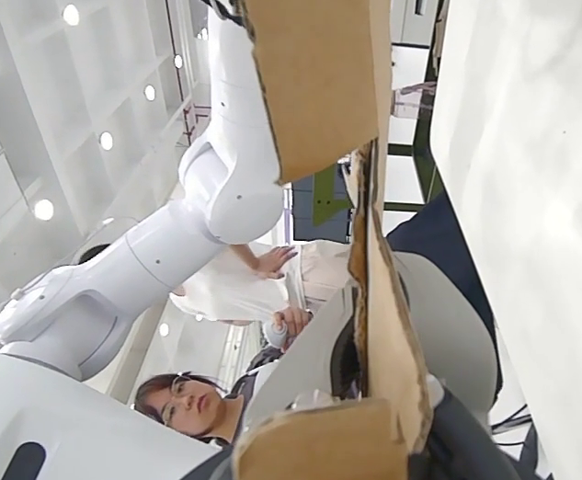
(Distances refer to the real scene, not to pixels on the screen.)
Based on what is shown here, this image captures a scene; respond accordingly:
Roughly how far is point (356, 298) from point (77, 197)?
21.540ft

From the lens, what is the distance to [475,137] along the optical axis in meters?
0.435

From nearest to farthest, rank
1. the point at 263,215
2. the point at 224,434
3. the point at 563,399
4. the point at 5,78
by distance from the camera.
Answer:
the point at 563,399
the point at 263,215
the point at 224,434
the point at 5,78

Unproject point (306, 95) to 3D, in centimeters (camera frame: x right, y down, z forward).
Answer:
(0.2, -2.6, 8.1)

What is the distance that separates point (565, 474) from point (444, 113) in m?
0.455

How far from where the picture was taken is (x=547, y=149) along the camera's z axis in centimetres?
28.1

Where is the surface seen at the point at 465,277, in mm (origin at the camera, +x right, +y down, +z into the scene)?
(272, 57, 667)

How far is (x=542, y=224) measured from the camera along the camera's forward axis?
28.4 centimetres

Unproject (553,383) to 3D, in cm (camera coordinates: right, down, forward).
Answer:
(17.1, 9.4, 25.5)

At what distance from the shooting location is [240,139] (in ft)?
1.562

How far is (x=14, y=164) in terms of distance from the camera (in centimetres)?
541.0

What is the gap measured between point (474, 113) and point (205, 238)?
0.342 meters

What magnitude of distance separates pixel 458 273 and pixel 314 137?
0.644m

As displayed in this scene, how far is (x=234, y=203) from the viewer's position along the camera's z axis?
20.48 inches

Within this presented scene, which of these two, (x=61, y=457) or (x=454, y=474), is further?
(x=61, y=457)

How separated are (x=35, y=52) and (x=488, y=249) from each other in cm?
599.1

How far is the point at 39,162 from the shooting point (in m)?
5.520

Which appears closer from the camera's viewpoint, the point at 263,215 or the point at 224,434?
the point at 263,215

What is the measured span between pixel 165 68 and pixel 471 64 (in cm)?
768.4

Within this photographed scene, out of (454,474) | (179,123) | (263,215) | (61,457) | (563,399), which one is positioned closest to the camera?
(454,474)

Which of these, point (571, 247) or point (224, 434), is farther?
point (224, 434)

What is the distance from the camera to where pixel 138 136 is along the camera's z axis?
23.071ft

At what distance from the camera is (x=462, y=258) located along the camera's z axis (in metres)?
0.671
